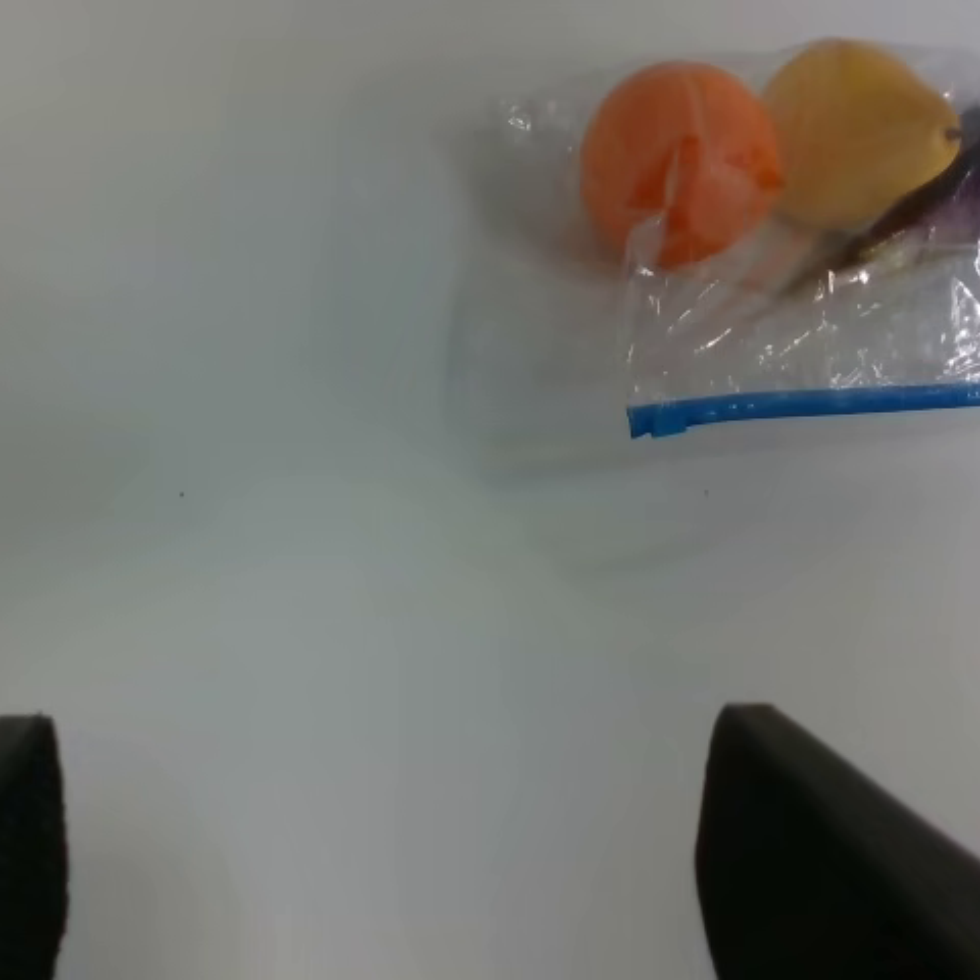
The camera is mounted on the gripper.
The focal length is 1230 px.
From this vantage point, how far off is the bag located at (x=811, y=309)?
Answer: Roughly 49.8 centimetres
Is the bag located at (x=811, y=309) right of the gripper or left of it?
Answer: Right
